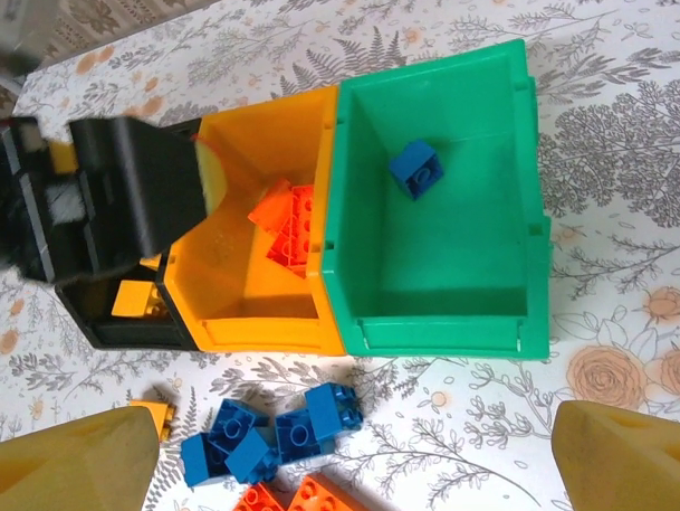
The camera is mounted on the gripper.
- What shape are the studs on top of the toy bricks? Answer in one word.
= Round
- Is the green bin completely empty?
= No, it isn't empty.
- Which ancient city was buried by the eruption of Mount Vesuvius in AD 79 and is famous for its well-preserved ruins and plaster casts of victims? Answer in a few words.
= Pompeii
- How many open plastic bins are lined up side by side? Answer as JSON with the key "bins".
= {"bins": 3}
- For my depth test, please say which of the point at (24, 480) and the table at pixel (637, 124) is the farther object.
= table at pixel (637, 124)
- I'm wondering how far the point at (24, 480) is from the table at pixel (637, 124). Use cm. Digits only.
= 35.2
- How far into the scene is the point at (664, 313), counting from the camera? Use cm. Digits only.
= 24.3
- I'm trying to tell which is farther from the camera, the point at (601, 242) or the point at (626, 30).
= point at (626, 30)
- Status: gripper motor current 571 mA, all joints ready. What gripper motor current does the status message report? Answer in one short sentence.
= The gripper motor current is 571 mA.
